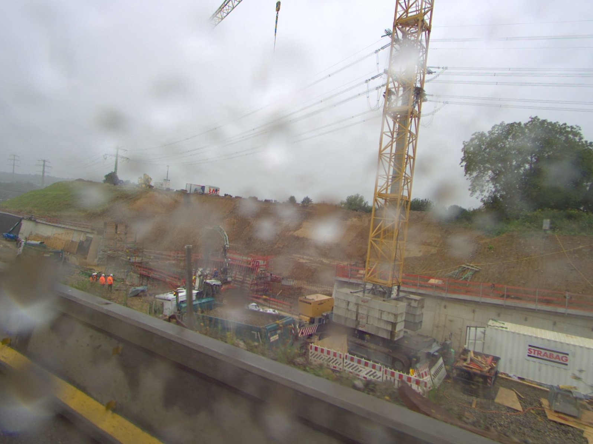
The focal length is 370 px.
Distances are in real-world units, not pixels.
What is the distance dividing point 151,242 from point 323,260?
55588 millimetres

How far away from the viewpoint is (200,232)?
2811 mm

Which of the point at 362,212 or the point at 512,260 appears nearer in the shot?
the point at 512,260

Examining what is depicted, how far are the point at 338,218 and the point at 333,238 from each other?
610 centimetres

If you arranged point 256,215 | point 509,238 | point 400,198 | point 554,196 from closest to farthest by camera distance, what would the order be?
point 256,215 → point 400,198 → point 509,238 → point 554,196

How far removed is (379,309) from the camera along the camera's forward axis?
20.4m

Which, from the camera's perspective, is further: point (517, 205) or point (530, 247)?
point (517, 205)

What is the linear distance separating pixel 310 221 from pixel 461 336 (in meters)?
42.7

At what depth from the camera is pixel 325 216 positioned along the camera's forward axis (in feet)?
229

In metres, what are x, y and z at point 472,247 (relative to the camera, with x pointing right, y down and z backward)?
(17.71, 2.49, -37.29)

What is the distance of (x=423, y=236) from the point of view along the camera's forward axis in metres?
54.6

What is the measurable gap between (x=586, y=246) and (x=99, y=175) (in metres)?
41.9

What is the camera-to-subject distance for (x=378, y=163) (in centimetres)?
2227

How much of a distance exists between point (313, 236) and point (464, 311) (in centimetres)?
3731

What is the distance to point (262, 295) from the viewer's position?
39.0 meters

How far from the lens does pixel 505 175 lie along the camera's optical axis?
49.8 m

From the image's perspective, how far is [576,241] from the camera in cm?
3478

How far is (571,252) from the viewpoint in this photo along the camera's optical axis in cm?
3374

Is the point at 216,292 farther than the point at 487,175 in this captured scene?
No

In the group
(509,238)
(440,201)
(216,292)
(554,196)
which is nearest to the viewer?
(216,292)

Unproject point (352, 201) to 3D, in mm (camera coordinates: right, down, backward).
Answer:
(12051, -4327, -79545)

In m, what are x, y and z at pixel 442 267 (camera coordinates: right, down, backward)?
(13.97, 4.26, -35.46)

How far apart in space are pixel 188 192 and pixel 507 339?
934 inches
